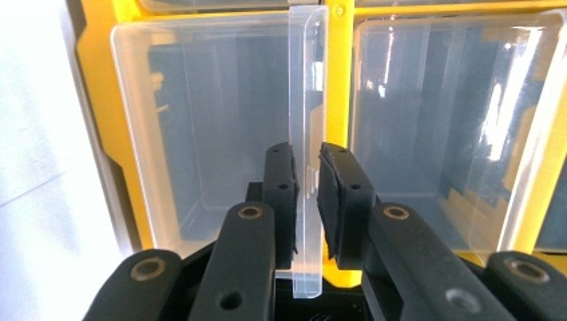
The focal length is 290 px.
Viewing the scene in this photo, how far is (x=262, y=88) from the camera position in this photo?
13.7 cm

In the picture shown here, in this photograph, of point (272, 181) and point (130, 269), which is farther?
point (272, 181)

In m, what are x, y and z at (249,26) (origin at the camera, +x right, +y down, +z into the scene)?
(-0.012, -0.049, 0.105)

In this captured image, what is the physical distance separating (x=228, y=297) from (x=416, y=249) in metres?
0.04

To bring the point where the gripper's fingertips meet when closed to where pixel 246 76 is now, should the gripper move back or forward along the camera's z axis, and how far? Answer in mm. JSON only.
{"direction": "forward", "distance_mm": 24}

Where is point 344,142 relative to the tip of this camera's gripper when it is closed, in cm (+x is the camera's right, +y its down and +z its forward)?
(1.7, -1.4, 0.9)

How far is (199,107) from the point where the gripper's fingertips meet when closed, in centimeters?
6.9

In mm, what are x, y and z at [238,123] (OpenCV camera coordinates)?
(-23, -19, 149)

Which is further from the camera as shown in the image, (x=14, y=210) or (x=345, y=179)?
(x=14, y=210)

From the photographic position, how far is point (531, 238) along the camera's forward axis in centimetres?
13.8

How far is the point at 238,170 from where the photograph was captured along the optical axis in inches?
6.38

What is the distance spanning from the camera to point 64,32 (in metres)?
0.12

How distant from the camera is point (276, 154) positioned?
0.318 ft

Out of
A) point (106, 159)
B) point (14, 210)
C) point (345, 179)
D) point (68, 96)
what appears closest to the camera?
point (345, 179)

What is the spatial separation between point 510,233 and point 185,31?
6.69 inches

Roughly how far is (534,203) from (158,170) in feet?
0.59

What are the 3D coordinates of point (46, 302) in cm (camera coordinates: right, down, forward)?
(-9.5, 5.7, 11.6)

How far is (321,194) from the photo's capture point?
0.10 m

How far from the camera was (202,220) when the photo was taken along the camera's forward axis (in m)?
0.17

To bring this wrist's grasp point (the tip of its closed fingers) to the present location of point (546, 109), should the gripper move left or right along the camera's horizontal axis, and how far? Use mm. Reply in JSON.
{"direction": "right", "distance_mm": 99}

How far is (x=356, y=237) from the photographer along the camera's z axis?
79 millimetres

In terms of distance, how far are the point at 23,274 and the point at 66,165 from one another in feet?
0.14

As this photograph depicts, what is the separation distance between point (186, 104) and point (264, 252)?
0.11 m

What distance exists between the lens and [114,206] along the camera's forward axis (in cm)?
15.5

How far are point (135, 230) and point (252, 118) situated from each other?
9.6 cm

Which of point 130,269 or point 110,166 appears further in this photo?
point 110,166

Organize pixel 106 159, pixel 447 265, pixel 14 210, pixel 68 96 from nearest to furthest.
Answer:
pixel 447 265 → pixel 14 210 → pixel 68 96 → pixel 106 159
